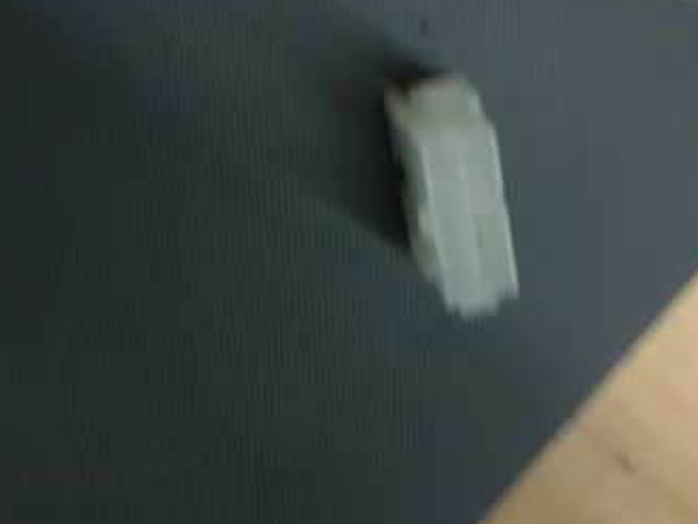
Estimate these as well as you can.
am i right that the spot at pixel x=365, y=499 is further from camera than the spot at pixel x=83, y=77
yep
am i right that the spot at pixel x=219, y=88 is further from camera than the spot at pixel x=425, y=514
nope
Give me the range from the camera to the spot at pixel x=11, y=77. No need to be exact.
180 millimeters
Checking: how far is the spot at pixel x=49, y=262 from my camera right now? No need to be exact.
189 millimeters
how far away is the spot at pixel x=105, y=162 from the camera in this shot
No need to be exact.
185 millimeters
